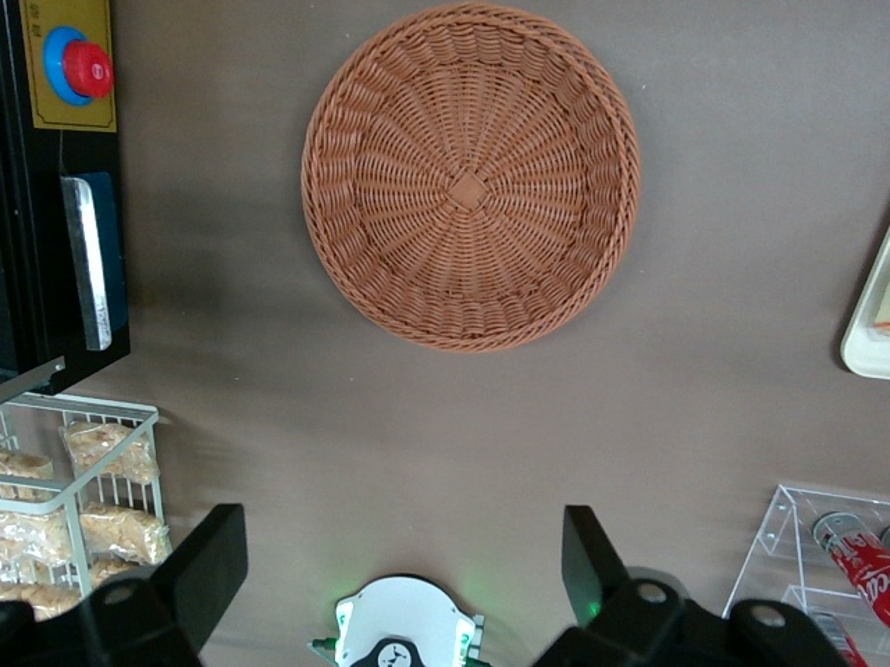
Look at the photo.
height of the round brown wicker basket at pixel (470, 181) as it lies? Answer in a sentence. As it sits, the round brown wicker basket at pixel (470, 181) is 57 millimeters tall.
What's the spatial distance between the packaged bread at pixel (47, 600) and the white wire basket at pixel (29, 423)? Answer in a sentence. The straight-line distance between the packaged bread at pixel (47, 600) and the white wire basket at pixel (29, 423) is 212 millimeters.
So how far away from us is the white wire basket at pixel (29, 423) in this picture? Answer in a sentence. Looking through the camera, the white wire basket at pixel (29, 423) is about 660 millimeters away.
